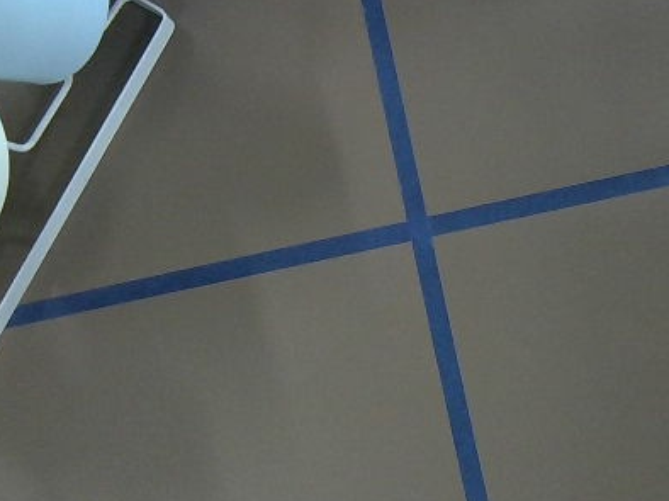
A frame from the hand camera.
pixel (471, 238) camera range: 38.0cm
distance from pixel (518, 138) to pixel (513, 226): 4.3cm
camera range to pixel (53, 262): 40.0cm
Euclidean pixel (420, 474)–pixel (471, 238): 11.5cm
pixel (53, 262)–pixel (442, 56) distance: 21.8cm
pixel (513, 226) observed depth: 37.8cm
